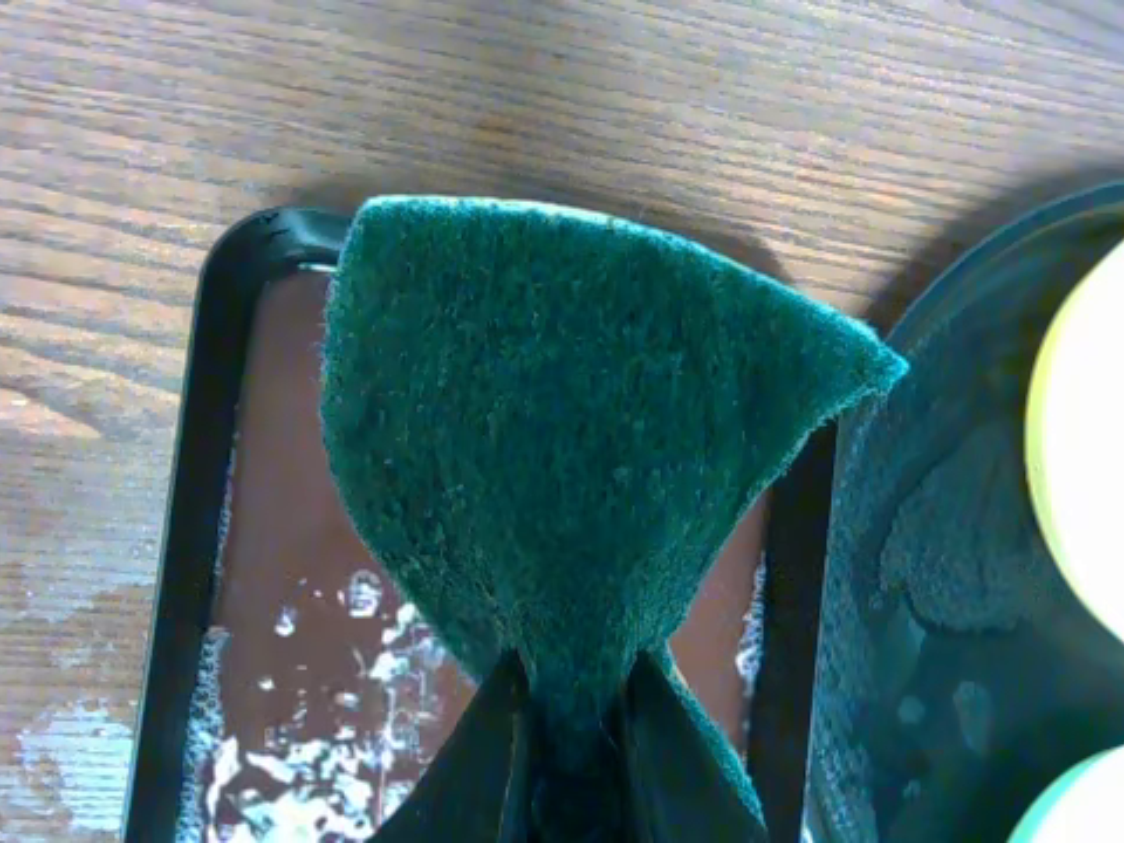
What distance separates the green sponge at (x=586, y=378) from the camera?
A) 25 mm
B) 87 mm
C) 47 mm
B
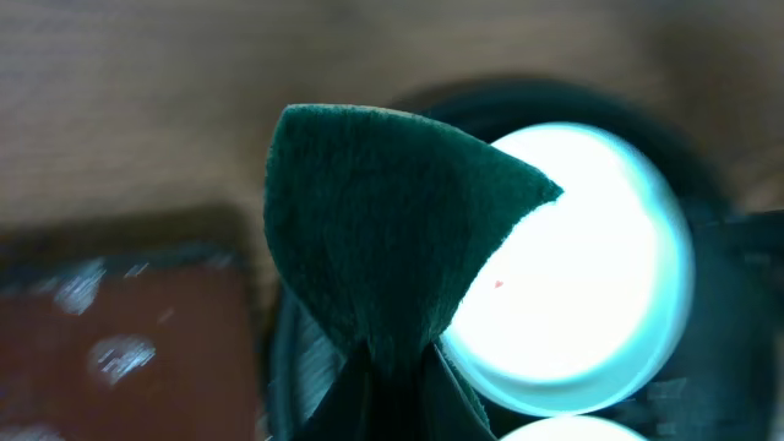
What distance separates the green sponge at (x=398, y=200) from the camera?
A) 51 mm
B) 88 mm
B
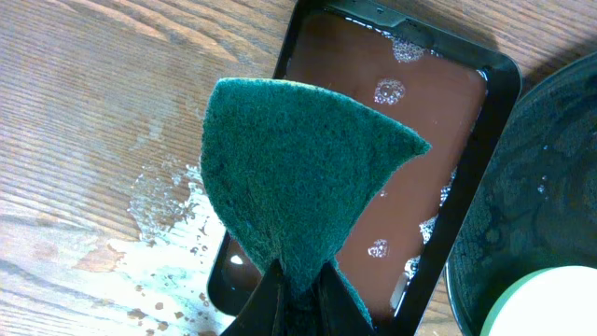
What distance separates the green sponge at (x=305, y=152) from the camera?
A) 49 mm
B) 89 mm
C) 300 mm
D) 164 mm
B
